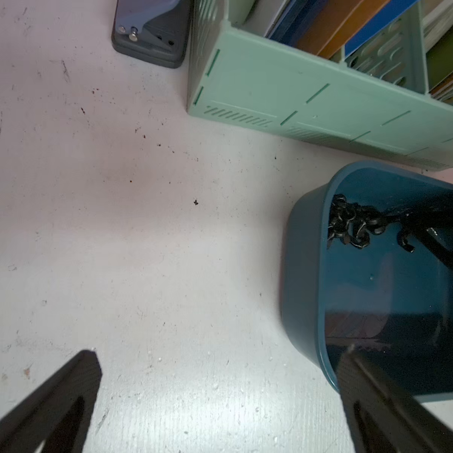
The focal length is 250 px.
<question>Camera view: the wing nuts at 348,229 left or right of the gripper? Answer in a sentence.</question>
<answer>I'd say right.</answer>
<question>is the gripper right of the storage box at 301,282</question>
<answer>no</answer>
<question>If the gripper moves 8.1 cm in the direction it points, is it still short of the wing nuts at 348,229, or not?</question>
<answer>yes</answer>
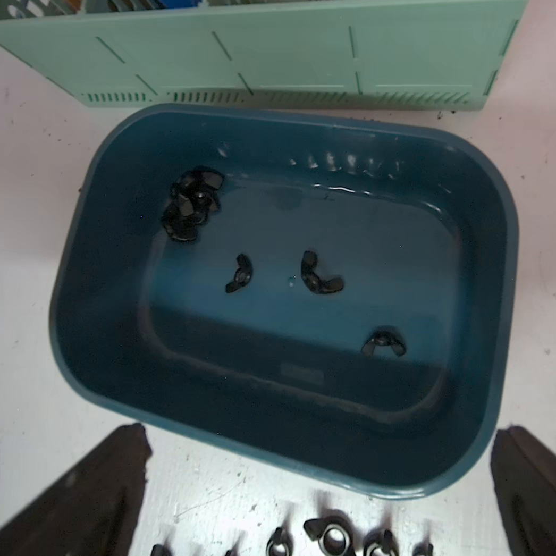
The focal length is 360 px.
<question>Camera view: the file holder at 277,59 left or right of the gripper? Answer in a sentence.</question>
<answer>I'd say left.</answer>
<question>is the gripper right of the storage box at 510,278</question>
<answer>no</answer>
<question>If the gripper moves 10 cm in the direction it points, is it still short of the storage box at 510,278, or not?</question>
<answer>no</answer>
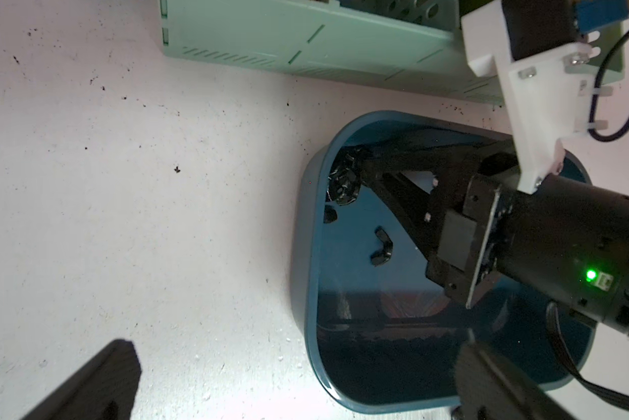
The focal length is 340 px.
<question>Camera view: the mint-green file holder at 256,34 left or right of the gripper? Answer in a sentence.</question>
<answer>I'd say left.</answer>
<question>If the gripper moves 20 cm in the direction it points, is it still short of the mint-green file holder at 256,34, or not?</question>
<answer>no</answer>
